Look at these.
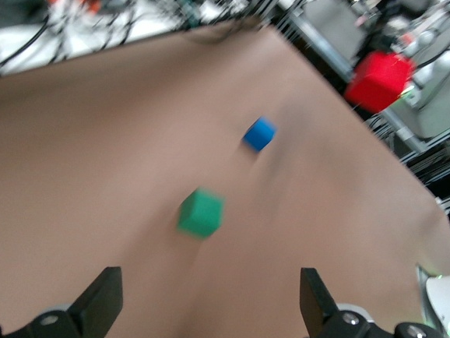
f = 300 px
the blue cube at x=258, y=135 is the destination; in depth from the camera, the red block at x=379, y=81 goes farther
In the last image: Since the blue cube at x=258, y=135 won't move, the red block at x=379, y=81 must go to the left in the image to meet it.
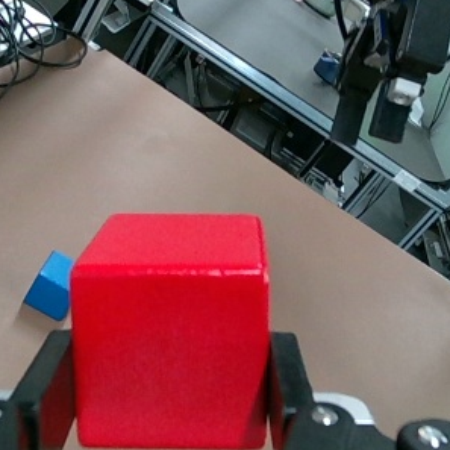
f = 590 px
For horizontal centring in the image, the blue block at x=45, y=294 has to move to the right.
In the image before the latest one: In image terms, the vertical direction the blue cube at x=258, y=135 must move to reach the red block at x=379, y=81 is up.
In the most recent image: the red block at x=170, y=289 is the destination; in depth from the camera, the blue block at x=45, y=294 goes closer
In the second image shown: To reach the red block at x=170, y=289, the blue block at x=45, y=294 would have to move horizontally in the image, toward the right.
